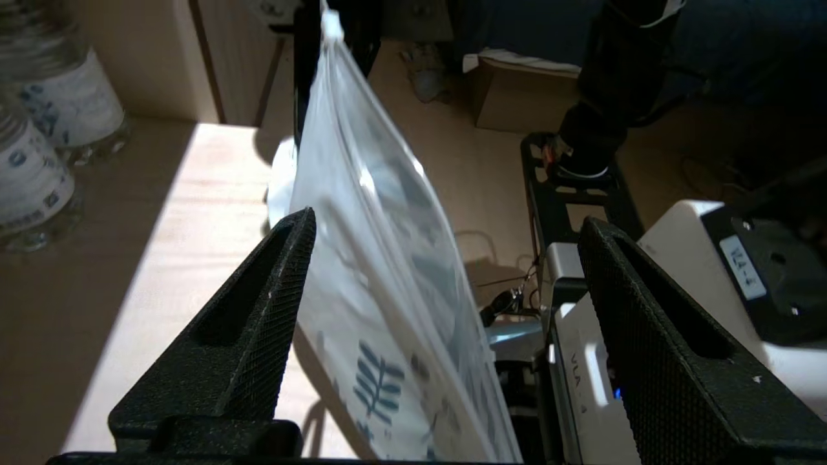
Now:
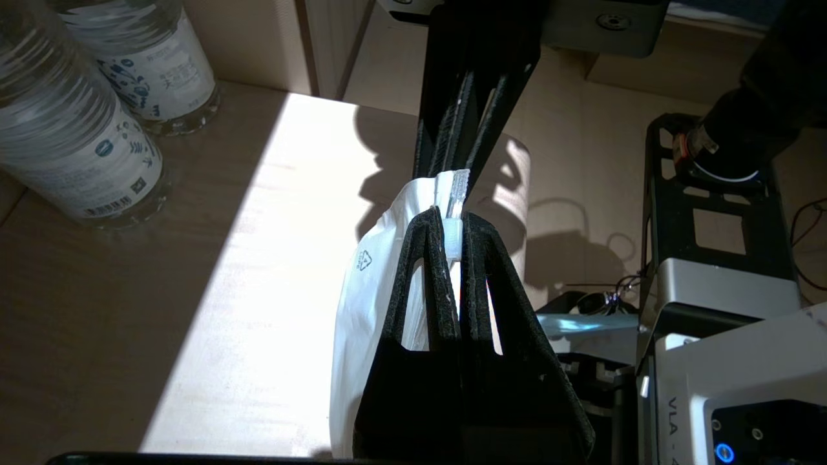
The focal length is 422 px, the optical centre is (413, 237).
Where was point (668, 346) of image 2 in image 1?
[563, 314]
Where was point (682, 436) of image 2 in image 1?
[584, 382]
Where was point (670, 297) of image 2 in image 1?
[559, 273]
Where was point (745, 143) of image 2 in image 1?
[590, 144]
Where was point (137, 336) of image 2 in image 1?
[54, 343]
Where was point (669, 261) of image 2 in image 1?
[553, 245]
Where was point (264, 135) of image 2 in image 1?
[176, 159]
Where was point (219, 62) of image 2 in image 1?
[127, 99]
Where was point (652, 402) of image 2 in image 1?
[560, 366]
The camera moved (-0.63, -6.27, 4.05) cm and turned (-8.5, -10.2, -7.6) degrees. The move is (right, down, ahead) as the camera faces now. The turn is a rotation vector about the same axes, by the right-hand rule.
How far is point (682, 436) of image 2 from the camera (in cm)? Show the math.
In image 1: (584, 382)
Lens distortion: small
Without the rotation = (584, 382) rotated by (8.5, 10.2, 7.6) degrees = (650, 351)
Shift in y = 351 − 436 = -85 px
Pixels from centre = 351 − 237 = 114 px
Depth = (focal length × move down − pixels from centre × move ahead) / shift = (422 × (-6.27) − 114 × 4.05) / (-85) = (-2645.94 − 461.7) / (-85) = -3107.64 / (-85) = 36.6 cm
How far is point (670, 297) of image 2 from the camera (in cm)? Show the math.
In image 1: (559, 273)
Lens distortion: small
Without the rotation = (559, 273) rotated by (8.5, 10.2, 7.6) degrees = (646, 236)
Shift in y = 236 − 297 = -61 px
Pixels from centre = 236 − 237 = -1 px
Depth = (focal length × move down − pixels from centre × move ahead) / shift = (422 × (-6.27) − (-1) × 4.05) / (-61) = (-2645.94 − (-4.05)) / (-61) = -2641.89 / (-61) = 43.3 cm
